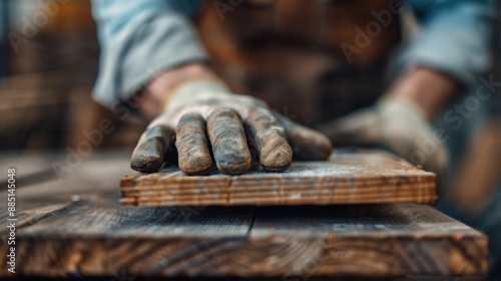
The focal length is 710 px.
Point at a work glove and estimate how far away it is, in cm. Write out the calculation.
Position in the image: (222, 133)
Edges: (146, 129), (329, 142)
Apparent size = √((329 − 146)² + (142 − 129)²) = 183 px
Actual size ≈ 13.2 cm
Depth = focal length × actual size / apparent size = 710 × 13.2 / 183 = 51.2 cm
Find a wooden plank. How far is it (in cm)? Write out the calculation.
Position in the image: (289, 184)
Edges: (123, 190), (433, 178)
Apparent size = √((433 − 123)² + (190 − 178)²) = 310 px
Actual size ≈ 19.3 cm
Depth = focal length × actual size / apparent size = 710 × 19.3 / 310 = 44.2 cm
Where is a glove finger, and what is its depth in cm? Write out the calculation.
Position in the image: (228, 142)
Edges: (219, 109), (237, 174)
Apparent size = √((237 − 219)² + (174 − 109)²) = 67 px
Actual size ≈ 4.5 cm
Depth = focal length × actual size / apparent size = 710 × 4.5 / 67 = 47.7 cm
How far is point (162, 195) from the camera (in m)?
0.443
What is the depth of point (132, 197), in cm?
44.5
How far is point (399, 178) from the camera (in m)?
0.440
